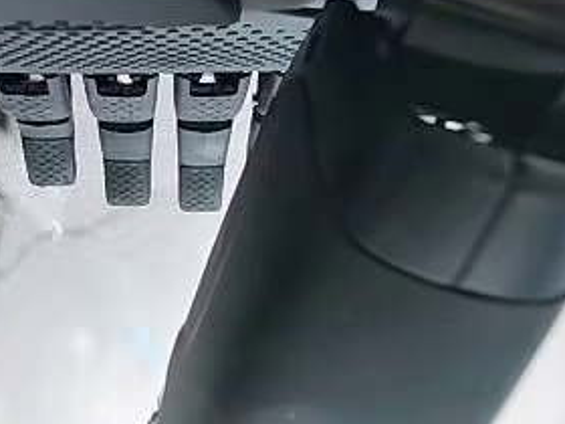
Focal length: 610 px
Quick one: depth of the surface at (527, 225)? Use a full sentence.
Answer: In camera coordinates, the surface at (527, 225) has a depth of 6.2 centimeters.
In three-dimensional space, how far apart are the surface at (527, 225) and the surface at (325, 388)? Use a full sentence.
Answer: The distance of the surface at (527, 225) from the surface at (325, 388) is about 2.8 centimeters.
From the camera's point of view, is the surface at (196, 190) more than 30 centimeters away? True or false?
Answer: False.
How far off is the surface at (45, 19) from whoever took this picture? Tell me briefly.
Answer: The surface at (45, 19) sits 6.5 centimeters from the camera.
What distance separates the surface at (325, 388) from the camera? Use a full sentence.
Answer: Judging by eye, the surface at (325, 388) is 7.3 centimeters from the camera.
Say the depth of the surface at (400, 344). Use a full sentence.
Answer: In this image, the depth of the surface at (400, 344) is roughly 7.0 centimeters.
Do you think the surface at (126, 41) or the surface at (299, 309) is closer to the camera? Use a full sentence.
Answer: Weighing the surface at (126, 41) against the surface at (299, 309) for camera distance, the nearer is the surface at (299, 309).
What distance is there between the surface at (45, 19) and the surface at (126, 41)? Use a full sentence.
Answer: A straight line from the surface at (45, 19) to the surface at (126, 41) would be 3.2 centimeters long.
